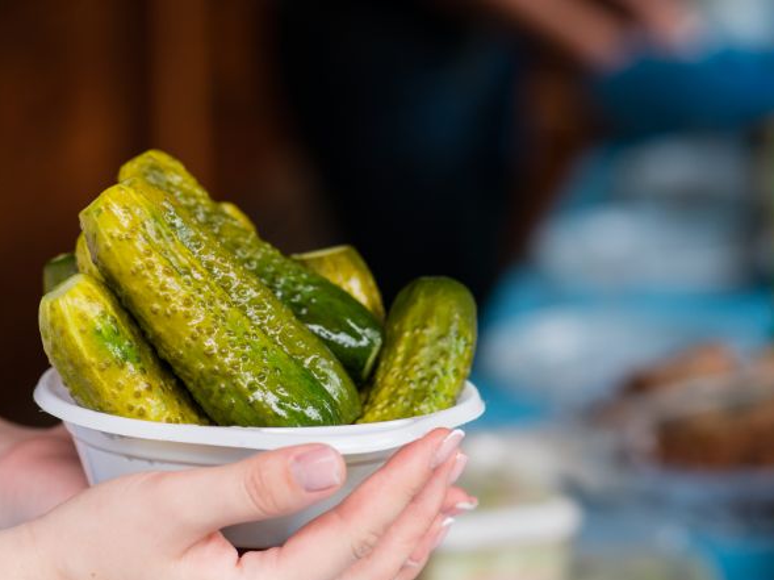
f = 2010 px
**How far does the green pickle seen at [199, 320] extend at its longest? Answer in centimetres.**
It's about 11.1 centimeters long.

**Check whether the width of the green pickle seen at [199, 320] is under 1.6 centimeters. Write 1 for yes and 0 for no.**
0

**How far does the bowl rim extend at its longest? Answer in centimetres.**
Approximately 15.6 centimeters.

